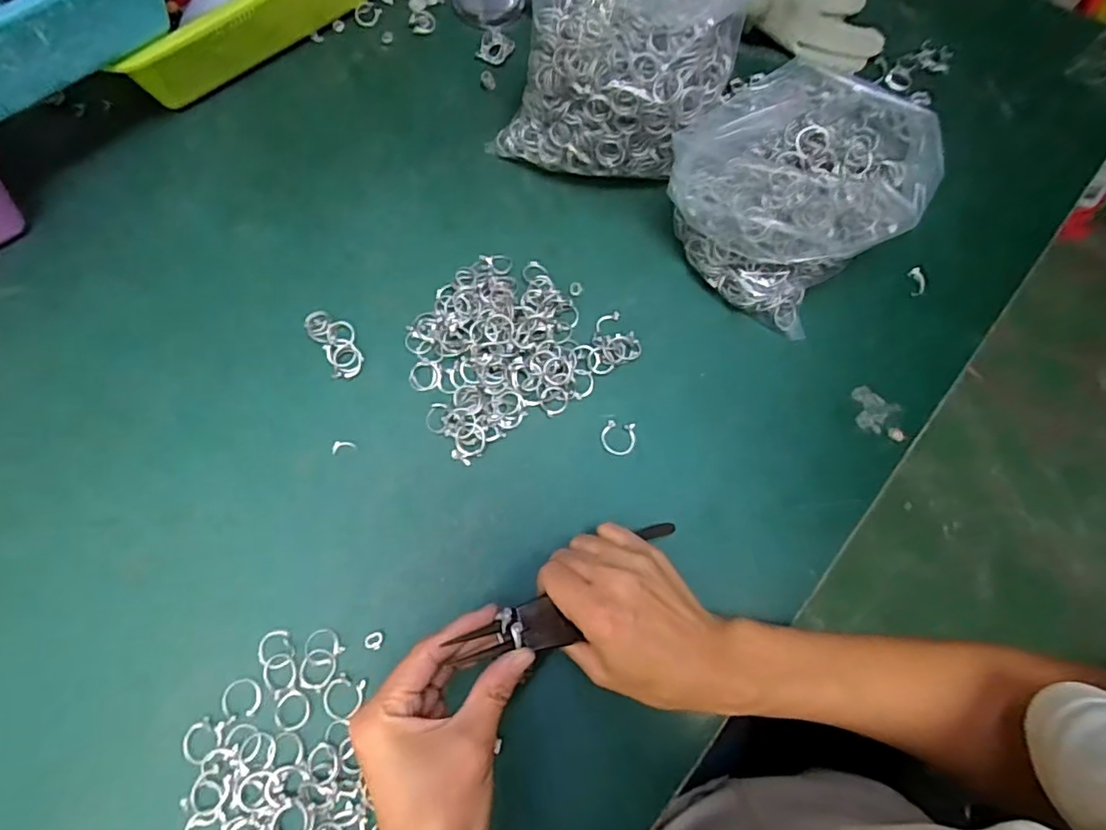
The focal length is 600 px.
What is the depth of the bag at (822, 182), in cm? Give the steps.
Opposite edges: (727, 303), (926, 108)
True size: about 20.3 cm
Size in the image = sqrt((926 - 727)^2 + (303 - 108)^2) = 279 px
Distance = focal length * true size / size in the image = 600 * 20.3 / 279 = 43.7 cm
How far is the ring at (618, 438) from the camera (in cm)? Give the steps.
Opposite edges: (613, 419), (614, 456)
True size: about 2.6 cm
Size in the image = sqrt((614 - 613)^2 + (456 - 419)^2) = 37 px
Distance = focal length * true size / size in the image = 600 * 2.6 / 37 = 42.2 cm
